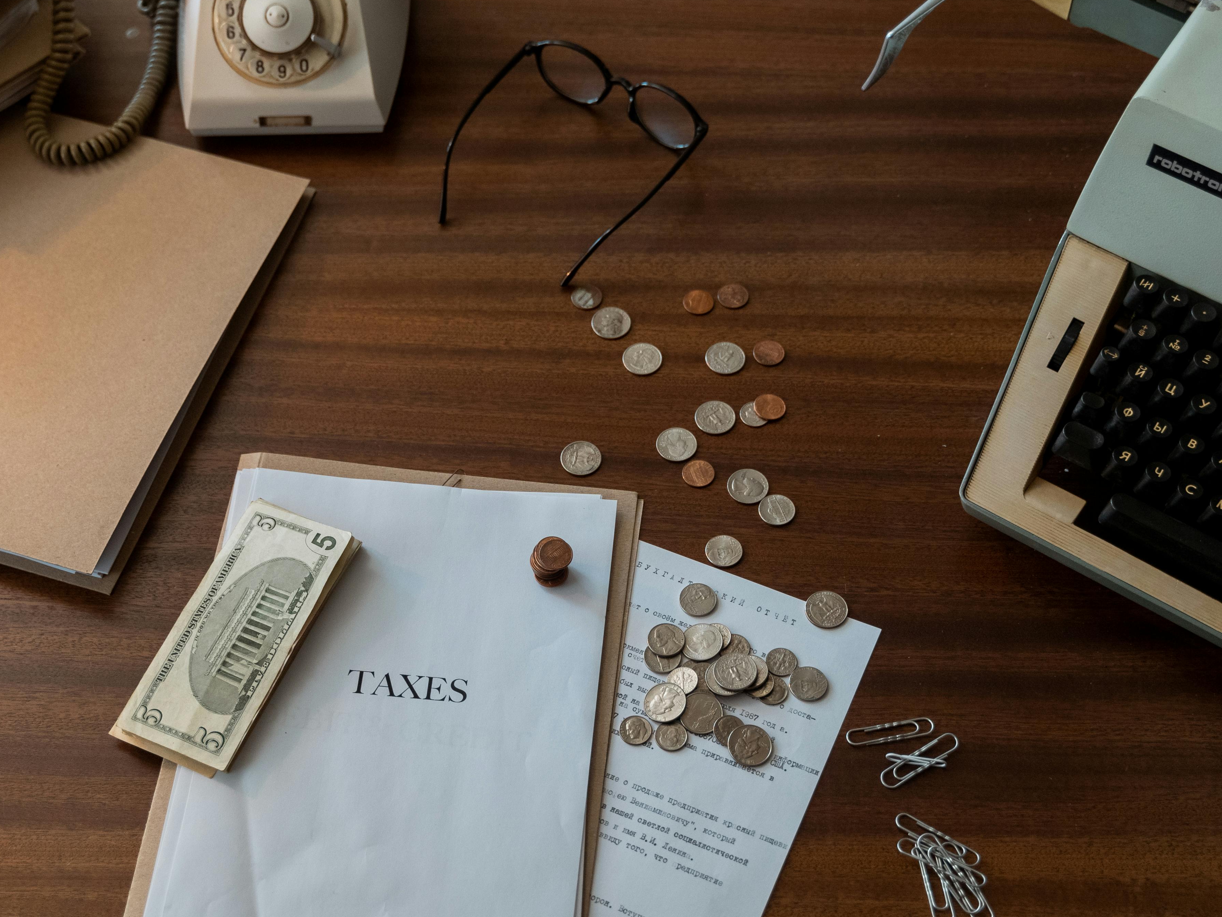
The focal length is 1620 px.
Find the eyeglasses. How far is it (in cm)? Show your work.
Pixel: (588, 92)
Opposite edges: (476, 98), (709, 130)
Apparent size = √((709 - 476)² + (130 - 98)²) = 235 px
Real size ≈ 13.6 cm
Distance from the camera = focal length · real size / apparent size = 1620 · 13.6 / 235 = 93.8 cm
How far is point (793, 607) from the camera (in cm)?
78.4
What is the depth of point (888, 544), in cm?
79.8
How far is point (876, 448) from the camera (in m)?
0.824
